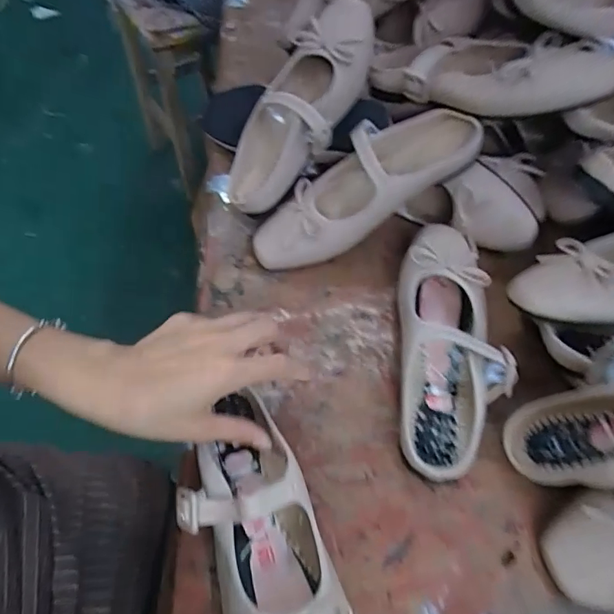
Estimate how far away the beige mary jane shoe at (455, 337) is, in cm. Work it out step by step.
Edge pixels: (447, 225), (454, 481)
True size parallel to the image plane ≈ 22.5 cm
Size in the image = √((454 − 447)² + (481 − 225)²) = 256 px
Focal length ≈ 470 px
Distance = focal length × true size / size in the image = 470 × 22.5 / 256 = 41.3 cm
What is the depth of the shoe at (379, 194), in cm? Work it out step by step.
Edge pixels: (259, 262), (468, 115)
True size parallel to the image plane ≈ 24.8 cm
Size in the image = √((468 − 259)² + (262 − 115)²) = 256 px
Distance = focal length × true size / size in the image = 470 × 24.8 / 256 = 45.5 cm
